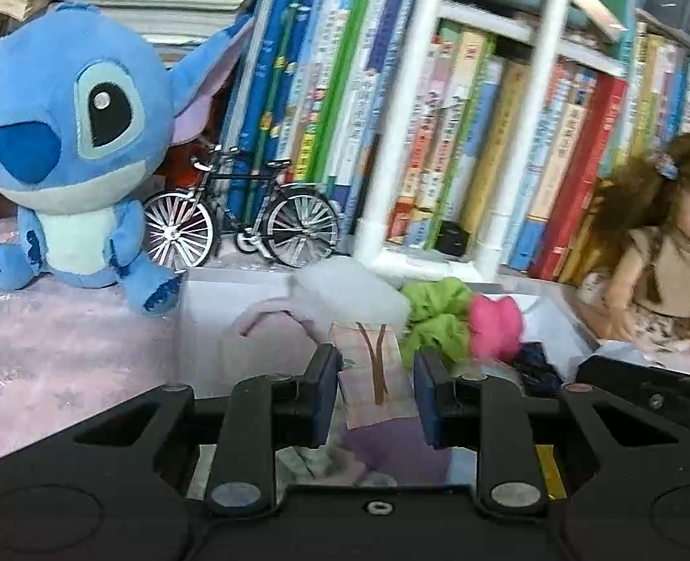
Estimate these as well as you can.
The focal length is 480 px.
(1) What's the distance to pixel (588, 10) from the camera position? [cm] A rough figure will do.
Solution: 34 cm
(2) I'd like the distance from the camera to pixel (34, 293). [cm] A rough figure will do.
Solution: 28 cm
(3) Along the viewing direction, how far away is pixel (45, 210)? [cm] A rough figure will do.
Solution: 25 cm
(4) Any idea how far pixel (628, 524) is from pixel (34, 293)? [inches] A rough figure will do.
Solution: 13 in
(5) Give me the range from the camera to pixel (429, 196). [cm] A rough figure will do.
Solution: 45 cm
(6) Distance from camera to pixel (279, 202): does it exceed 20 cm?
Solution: Yep
